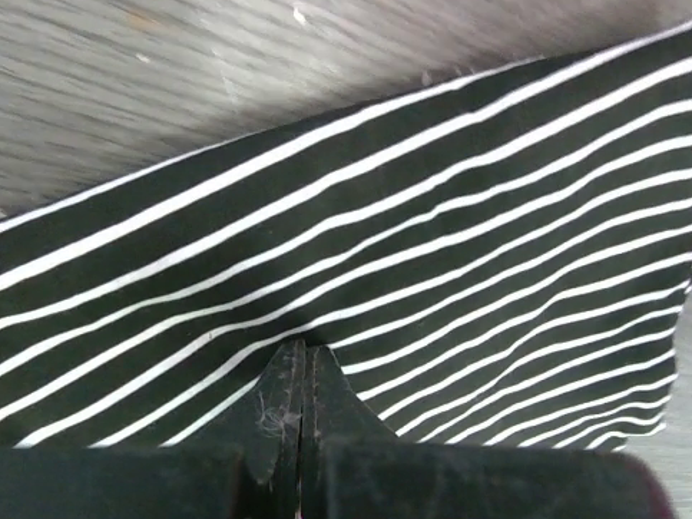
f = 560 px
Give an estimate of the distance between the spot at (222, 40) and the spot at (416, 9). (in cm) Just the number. 4.1
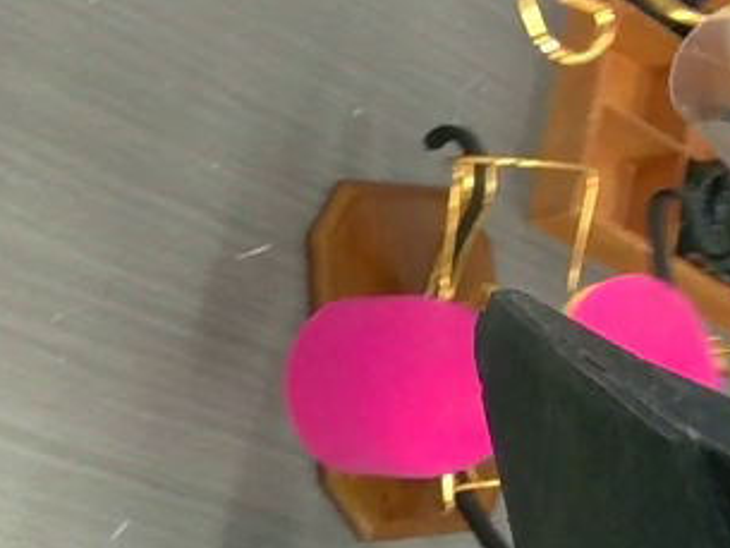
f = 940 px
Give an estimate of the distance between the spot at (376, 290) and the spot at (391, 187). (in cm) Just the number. 7.1
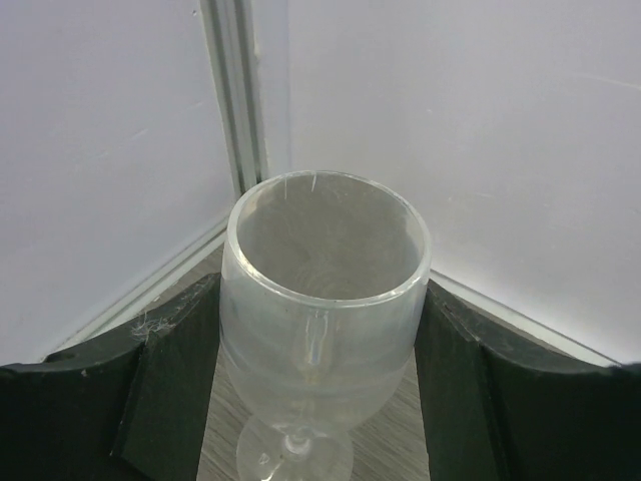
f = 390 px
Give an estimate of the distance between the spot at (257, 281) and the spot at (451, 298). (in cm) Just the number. 6.1
